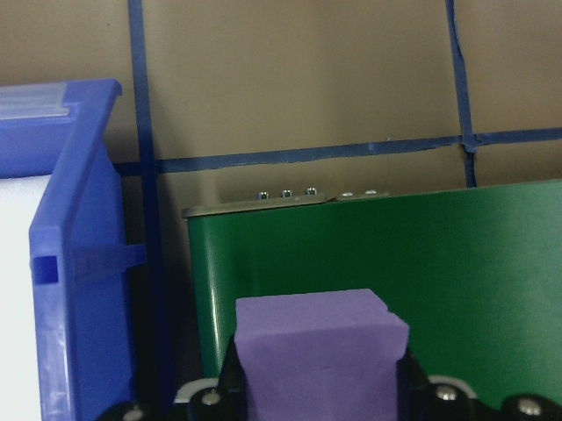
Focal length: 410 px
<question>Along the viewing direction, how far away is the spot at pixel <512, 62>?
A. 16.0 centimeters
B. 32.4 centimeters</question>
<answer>B</answer>
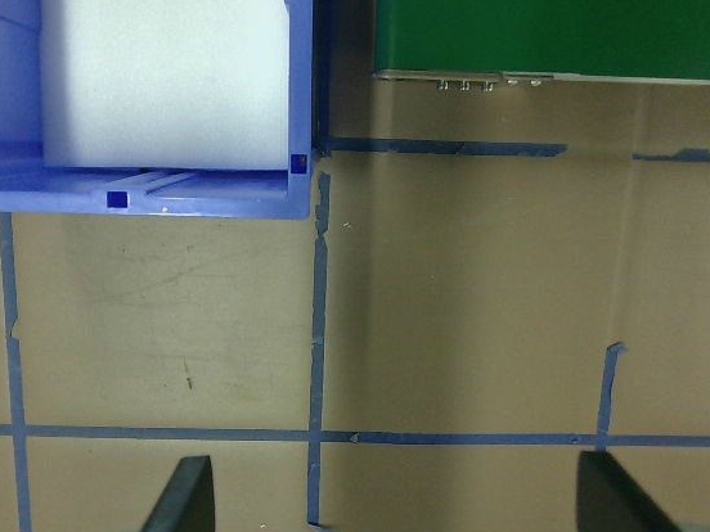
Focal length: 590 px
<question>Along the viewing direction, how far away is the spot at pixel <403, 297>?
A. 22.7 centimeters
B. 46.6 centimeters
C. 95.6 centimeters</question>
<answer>B</answer>
